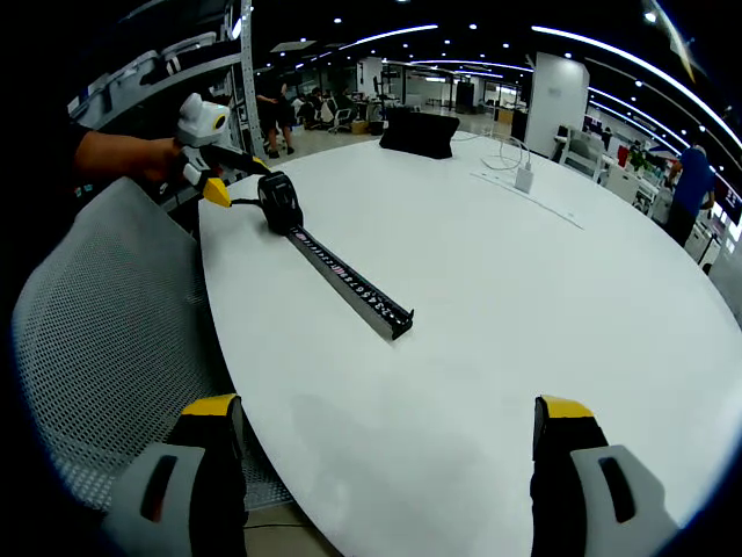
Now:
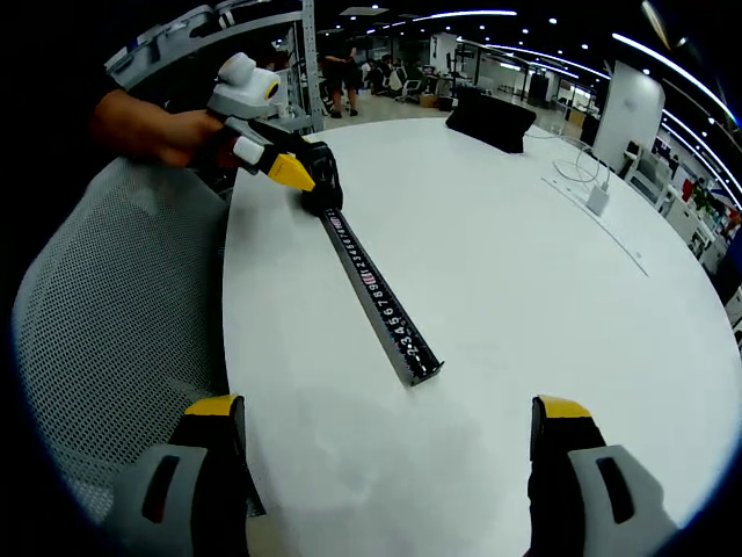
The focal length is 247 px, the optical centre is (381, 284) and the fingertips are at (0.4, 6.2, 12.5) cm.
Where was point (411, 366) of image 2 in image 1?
[389, 322]
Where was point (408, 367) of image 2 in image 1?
[387, 323]
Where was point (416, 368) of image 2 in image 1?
[393, 323]
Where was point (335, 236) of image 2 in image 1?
[304, 247]
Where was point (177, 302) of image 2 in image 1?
[167, 314]
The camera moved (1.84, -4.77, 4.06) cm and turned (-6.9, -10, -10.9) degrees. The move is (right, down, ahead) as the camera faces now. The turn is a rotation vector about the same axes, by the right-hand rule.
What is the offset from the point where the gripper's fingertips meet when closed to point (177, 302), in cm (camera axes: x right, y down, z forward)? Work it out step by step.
In image 1: (167, 314)
Lens distortion: large, but it mostly cancels out here
With the camera's turn undone = (167, 314) rotated by (6.9, 10, 10.9) degrees = (234, 250)
Parallax in x = 234 - 177 = 57 px
Pixels from centre = 234 - 381 = -147 px
Depth = (focal length × move right - pixels from centre × move ahead) / parallax = (247 × 1.84 - (-147) × 4.06) / 57 = (454.48 - (-596.82)) / 57 = 1051.3 / 57 = 18.4 cm
Right of the camera ≈ -20.3 cm
Down from the camera ≈ 1.7 cm
Offset = (right, down, depth) - fingertips = (-20.3, 1.7, 18.4) - (0.4, 6.2, 12.5) = (-20.7, -4.5, 5.9) cm
Would closing now pinch that exact spot? no
